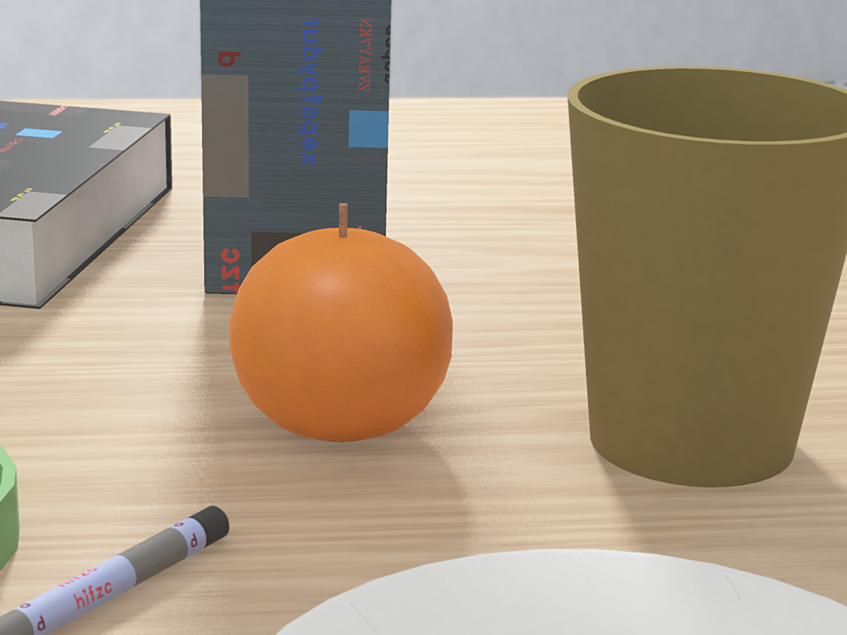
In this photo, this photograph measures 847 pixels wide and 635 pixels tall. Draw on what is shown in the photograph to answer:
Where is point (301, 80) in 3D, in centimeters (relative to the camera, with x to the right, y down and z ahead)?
(-4.3, -8.5, 63.5)

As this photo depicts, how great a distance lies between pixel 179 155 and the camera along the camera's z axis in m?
0.83

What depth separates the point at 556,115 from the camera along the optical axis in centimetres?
92.5

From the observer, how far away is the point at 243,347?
0.53 metres

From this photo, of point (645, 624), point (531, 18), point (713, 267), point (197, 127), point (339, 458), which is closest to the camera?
point (645, 624)

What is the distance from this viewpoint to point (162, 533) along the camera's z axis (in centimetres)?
47.0

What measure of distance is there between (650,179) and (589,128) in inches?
0.97

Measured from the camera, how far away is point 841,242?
0.51m

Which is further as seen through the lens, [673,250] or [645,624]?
[673,250]

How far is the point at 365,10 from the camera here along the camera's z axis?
2.055 feet

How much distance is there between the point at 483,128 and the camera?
897mm

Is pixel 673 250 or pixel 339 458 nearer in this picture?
pixel 673 250

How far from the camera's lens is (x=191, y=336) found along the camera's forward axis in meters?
0.62

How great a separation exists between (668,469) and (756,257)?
2.87 inches

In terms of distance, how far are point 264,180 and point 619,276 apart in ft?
0.61

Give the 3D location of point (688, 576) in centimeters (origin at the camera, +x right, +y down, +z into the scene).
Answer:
(6.5, 6.4, 43.8)

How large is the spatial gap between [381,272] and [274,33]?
14.5 cm

